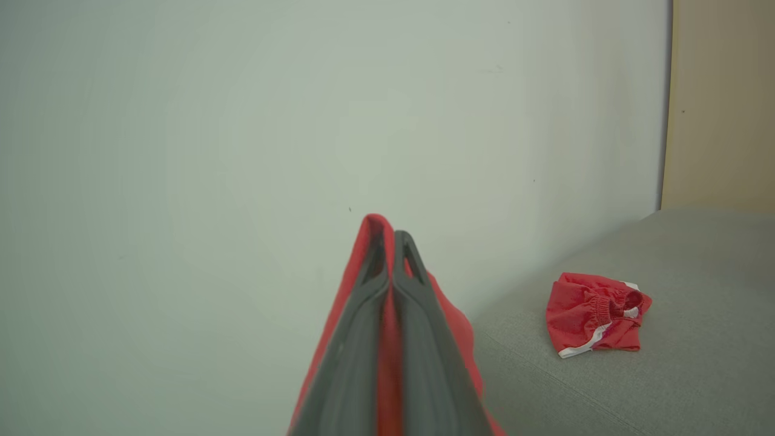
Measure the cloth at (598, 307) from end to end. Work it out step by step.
Actual span ~ 12.1 cm
Edges: (595, 348), (601, 276)
Span in the image = sqrt((601 - 595)**2 + (348 - 276)**2) = 72 px
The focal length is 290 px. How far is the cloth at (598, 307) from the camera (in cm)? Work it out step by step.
Depth = focal length * actual span / span in the image = 290 * 12.1 / 72 = 48.7 cm
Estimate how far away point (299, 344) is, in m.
0.572
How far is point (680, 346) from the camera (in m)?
0.455
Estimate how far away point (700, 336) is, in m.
0.464
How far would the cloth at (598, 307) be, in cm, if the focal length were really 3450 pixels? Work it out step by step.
Depth = focal length * actual span / span in the image = 3450 * 12.1 / 72 = 579.8 cm
